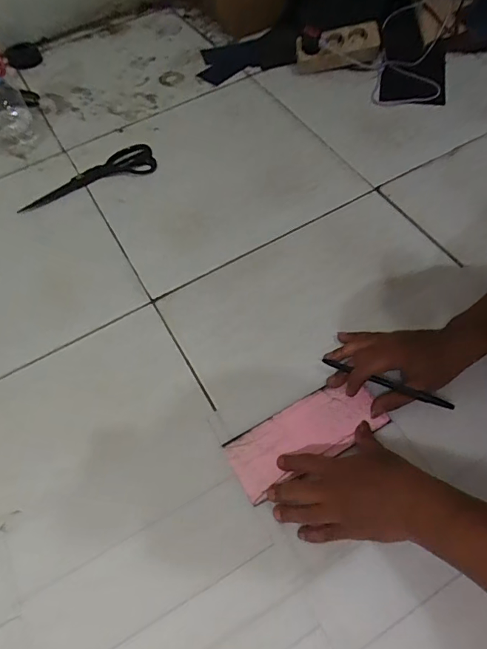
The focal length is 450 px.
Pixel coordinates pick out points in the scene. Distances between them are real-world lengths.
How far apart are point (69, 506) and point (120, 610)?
0.395 ft

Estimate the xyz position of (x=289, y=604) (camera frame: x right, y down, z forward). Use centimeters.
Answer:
(4.4, 27.3, 43.4)

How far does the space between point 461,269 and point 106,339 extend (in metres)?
0.502

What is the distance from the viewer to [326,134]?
0.787m

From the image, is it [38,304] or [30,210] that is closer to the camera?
[38,304]

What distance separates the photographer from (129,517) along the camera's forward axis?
1.554ft

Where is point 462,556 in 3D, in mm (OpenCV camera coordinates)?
(166, 176, 338)

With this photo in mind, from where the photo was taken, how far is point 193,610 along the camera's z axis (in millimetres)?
436

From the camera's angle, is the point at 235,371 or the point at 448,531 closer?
the point at 448,531

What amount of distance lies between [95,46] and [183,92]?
0.882 feet

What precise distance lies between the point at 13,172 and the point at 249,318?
53.0cm

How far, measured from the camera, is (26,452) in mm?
535

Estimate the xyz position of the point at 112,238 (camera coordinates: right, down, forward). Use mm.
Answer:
(-205, -135, 698)

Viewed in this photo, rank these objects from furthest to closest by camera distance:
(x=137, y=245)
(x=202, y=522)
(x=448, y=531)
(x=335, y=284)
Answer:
(x=137, y=245), (x=335, y=284), (x=202, y=522), (x=448, y=531)

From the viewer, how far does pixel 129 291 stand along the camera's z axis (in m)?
0.648

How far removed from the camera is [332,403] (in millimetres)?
537

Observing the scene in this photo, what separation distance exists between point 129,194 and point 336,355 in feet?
1.438

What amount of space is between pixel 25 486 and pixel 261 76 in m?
0.841

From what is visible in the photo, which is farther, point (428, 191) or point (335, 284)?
point (428, 191)

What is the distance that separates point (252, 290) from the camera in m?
0.631

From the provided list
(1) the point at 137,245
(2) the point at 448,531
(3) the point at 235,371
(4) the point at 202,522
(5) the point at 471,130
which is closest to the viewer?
(2) the point at 448,531

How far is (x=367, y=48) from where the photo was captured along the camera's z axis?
0.884m

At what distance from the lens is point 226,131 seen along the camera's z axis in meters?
0.798
